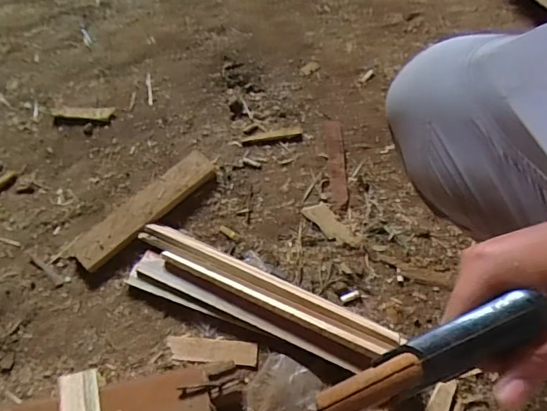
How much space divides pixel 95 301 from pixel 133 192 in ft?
0.620

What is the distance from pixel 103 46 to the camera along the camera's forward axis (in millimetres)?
918

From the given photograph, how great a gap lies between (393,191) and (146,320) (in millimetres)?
441

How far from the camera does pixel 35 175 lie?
790 millimetres

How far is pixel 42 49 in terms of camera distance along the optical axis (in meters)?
0.921

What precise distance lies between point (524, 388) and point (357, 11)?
894 millimetres

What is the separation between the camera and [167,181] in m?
0.760

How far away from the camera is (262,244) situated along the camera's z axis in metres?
0.734

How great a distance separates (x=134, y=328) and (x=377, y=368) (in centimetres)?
46.8

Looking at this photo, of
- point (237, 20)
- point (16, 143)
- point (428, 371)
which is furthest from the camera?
point (237, 20)

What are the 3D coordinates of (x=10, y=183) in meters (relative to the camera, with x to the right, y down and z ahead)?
(-0.434, -0.037, 0.783)

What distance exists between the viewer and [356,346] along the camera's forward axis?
0.621m

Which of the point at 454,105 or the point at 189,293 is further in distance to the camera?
the point at 189,293

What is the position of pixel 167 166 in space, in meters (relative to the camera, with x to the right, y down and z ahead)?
(-0.181, -0.066, 0.807)

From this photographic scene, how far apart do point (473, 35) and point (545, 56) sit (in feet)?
0.277

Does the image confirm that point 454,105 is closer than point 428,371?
No

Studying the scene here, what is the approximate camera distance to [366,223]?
75.4 centimetres

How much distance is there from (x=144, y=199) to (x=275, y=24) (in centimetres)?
46.2

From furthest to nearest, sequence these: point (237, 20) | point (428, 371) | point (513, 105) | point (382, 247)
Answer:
point (237, 20), point (382, 247), point (513, 105), point (428, 371)

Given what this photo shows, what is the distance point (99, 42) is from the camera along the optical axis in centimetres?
92.2

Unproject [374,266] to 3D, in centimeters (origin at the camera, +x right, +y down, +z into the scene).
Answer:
(15.2, 9.2, 71.5)

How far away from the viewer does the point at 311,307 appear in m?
0.654
